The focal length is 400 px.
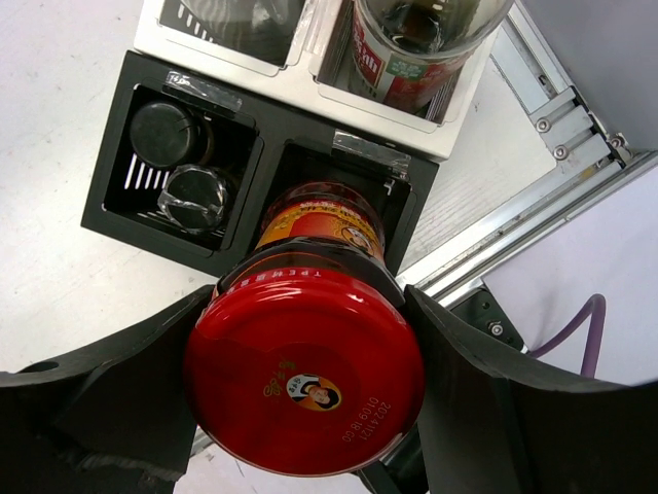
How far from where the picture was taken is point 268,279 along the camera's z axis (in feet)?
0.321

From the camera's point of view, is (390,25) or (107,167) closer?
(390,25)

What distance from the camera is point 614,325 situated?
1.186ft

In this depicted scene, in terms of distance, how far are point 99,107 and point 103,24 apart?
0.070 m

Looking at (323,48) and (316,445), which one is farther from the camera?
(323,48)

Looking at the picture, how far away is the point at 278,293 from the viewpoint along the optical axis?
0.094 meters

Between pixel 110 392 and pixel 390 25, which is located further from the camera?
pixel 390 25

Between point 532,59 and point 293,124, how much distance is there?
24.7 cm

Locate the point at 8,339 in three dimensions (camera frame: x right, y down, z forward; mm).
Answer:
(-319, 86, 396)

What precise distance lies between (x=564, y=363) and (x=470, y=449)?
34.7 centimetres

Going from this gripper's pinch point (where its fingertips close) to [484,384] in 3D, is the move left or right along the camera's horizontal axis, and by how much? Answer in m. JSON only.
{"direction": "right", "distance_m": 0.035}

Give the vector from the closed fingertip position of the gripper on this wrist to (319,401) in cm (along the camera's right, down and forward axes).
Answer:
(0.4, 2.2, -4.6)

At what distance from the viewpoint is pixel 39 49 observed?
35.0 centimetres

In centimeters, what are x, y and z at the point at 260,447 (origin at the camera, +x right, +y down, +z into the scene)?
(-1.9, 5.3, 10.9)

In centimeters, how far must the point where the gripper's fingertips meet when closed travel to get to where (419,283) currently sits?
24.0

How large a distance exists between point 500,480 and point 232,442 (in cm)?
6.8

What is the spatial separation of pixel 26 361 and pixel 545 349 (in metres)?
0.499

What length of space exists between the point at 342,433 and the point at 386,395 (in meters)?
0.017

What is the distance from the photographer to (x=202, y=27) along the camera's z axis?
22.4 cm

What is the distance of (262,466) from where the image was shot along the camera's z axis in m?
0.111

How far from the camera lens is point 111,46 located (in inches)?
13.64

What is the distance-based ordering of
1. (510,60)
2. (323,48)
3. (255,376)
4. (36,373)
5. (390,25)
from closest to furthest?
(36,373) < (255,376) < (390,25) < (323,48) < (510,60)

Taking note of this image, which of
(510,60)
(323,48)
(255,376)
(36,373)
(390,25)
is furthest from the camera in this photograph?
(510,60)

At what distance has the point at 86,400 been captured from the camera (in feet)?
0.226

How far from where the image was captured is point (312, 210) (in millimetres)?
167

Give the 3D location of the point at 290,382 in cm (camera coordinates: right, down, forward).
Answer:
(-1.0, 3.2, 10.1)

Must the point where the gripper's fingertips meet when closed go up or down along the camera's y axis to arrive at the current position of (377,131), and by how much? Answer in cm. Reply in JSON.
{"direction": "up", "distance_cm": 8.4}
